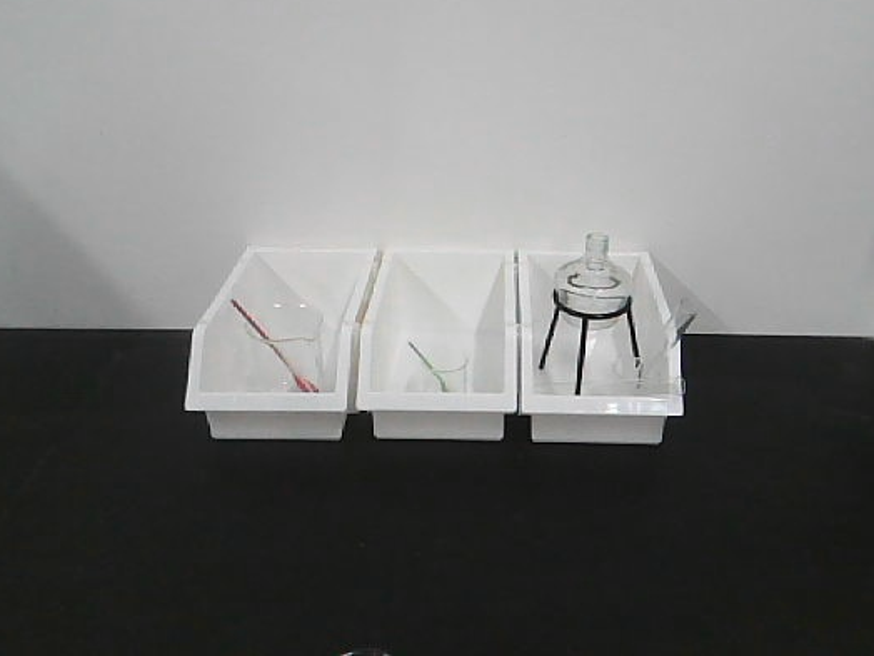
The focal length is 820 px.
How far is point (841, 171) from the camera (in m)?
0.931
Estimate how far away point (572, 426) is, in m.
0.806
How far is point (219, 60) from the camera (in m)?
0.890
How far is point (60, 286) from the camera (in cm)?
100.3
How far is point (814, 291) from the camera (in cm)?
99.3
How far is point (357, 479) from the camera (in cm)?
77.5
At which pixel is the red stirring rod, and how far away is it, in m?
(291, 369), 0.907 m
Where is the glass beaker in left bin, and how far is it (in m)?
(296, 329), 0.983 m
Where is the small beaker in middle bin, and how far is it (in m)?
(434, 376), 0.895 m
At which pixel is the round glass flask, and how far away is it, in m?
(596, 282), 0.834 m
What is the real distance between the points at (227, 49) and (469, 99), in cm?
26.5
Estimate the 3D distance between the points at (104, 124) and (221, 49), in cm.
16.7
